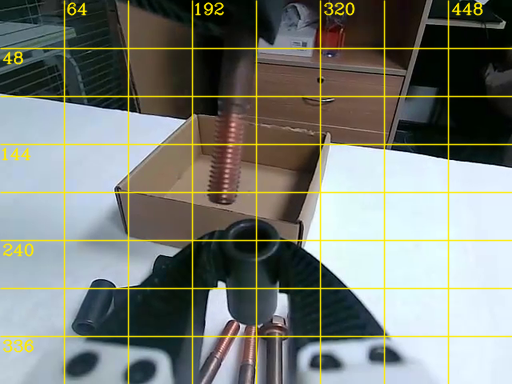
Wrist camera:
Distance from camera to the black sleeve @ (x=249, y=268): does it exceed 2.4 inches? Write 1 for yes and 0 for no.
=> 1
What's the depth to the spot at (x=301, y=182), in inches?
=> 15.2 inches
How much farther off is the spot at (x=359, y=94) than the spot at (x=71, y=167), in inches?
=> 30.3 inches
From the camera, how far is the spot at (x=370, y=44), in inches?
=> 53.4 inches
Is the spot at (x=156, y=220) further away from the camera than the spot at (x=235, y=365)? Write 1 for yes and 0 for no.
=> 1
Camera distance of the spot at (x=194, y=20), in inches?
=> 4.2 inches
